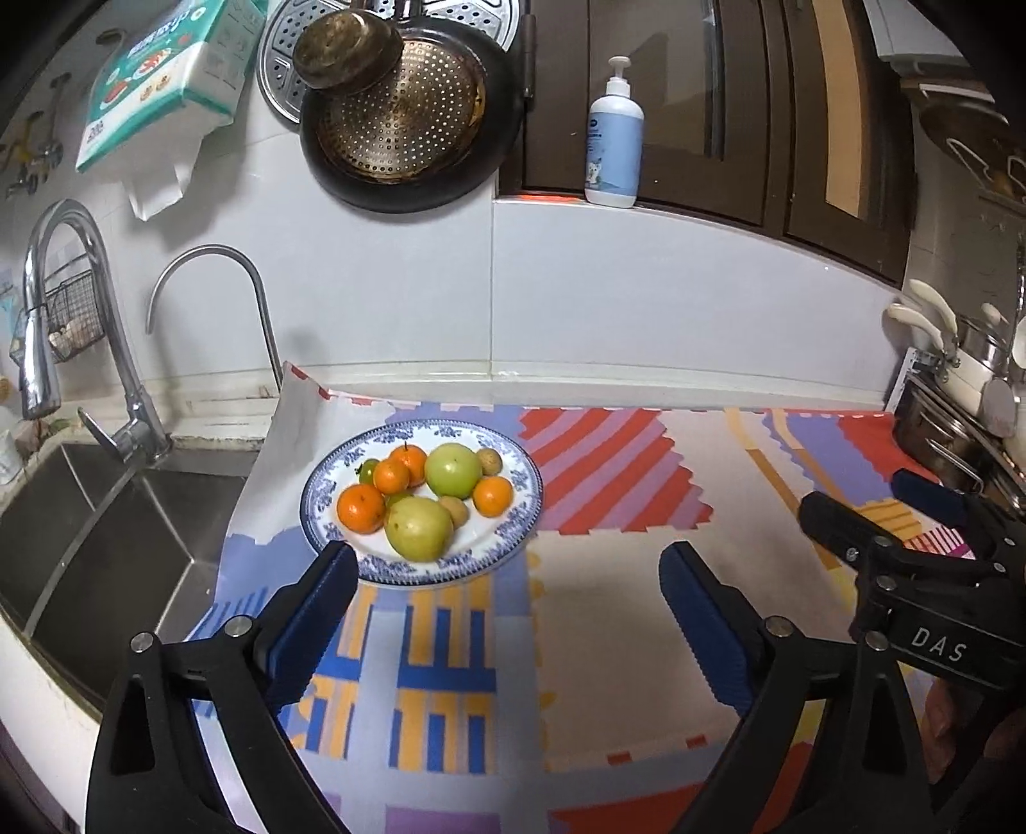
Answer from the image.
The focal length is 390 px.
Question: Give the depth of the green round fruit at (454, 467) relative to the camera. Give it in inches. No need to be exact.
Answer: 13 in

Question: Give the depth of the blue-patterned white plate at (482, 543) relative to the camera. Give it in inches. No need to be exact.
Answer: 12 in

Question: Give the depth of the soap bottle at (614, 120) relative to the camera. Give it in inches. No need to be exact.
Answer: 12 in

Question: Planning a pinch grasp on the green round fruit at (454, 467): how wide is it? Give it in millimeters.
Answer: 48 mm

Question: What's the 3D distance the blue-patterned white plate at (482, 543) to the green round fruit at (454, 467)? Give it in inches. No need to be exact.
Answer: 3 in

